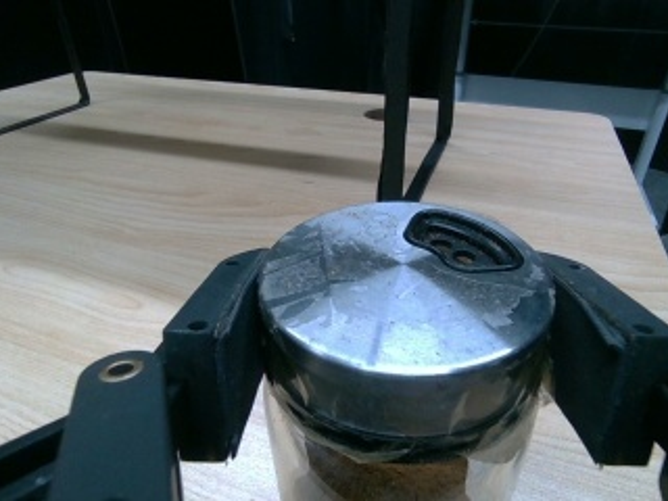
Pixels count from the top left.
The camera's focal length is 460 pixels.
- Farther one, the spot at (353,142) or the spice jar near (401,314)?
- the spot at (353,142)
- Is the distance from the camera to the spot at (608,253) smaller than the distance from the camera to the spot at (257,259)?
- no
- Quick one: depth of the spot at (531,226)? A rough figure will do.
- 306 millimeters
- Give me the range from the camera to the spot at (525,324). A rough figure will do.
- 69 millimeters
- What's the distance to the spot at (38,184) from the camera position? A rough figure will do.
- 388 millimeters
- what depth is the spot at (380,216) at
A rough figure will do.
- 96 millimeters
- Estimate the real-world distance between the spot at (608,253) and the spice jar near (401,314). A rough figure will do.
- 260 millimeters
